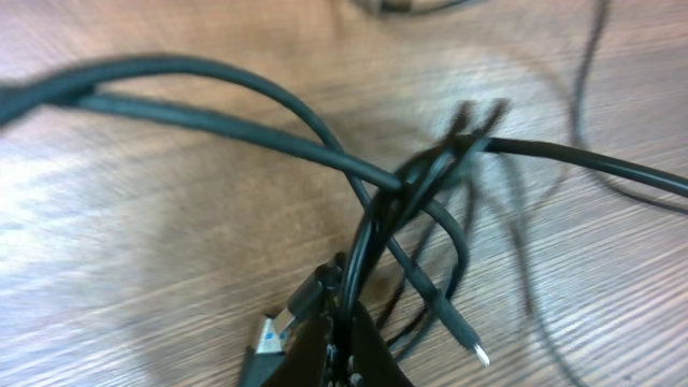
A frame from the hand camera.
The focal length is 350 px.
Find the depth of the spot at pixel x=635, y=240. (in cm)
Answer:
It's 19.6 centimeters away.
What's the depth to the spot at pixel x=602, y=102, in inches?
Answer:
Roughly 7.0 inches from the viewpoint.
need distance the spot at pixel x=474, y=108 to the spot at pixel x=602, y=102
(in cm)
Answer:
Around 8.1 centimeters, point to point.
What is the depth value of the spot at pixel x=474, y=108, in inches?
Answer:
Around 6.0 inches.
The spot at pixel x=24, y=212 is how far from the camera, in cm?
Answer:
Somewhere near 10.2 centimeters.
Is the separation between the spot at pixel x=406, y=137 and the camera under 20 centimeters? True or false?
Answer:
true
